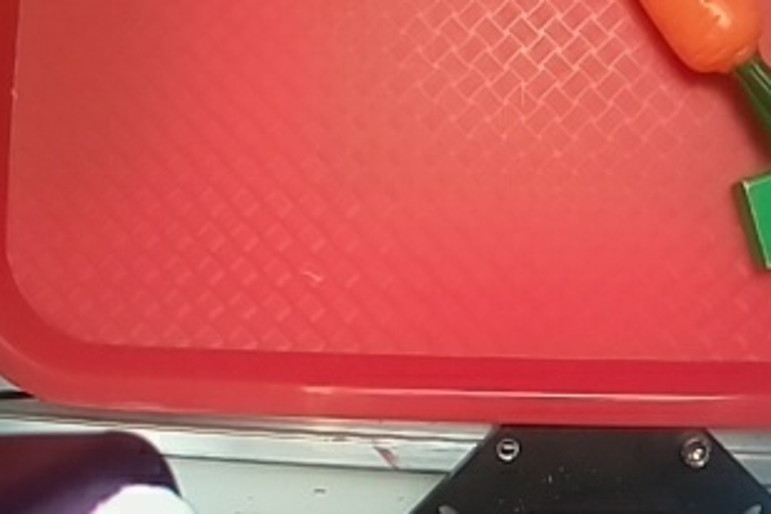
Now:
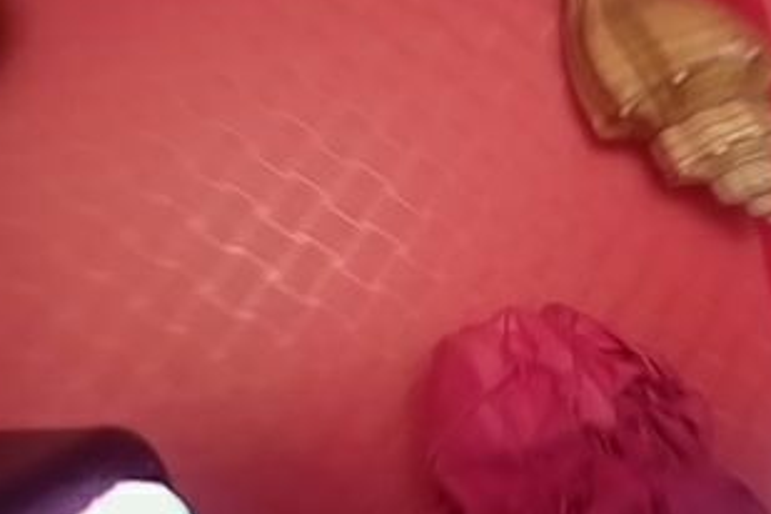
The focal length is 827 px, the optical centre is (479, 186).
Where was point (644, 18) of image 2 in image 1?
out of view
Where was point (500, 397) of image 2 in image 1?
out of view
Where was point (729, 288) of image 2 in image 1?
out of view
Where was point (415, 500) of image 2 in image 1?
out of view
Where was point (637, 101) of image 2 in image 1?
out of view
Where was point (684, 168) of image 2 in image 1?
out of view
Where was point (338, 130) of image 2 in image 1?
out of view
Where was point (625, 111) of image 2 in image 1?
out of view
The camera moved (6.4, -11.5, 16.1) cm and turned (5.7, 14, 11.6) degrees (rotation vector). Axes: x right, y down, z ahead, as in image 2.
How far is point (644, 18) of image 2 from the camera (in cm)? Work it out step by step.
Match in image 1: out of view, so can't triangulate
Depth ~ 14.4 cm
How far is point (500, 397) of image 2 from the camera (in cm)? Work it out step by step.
Match in image 1: out of view, so can't triangulate
Depth ~ 11.8 cm
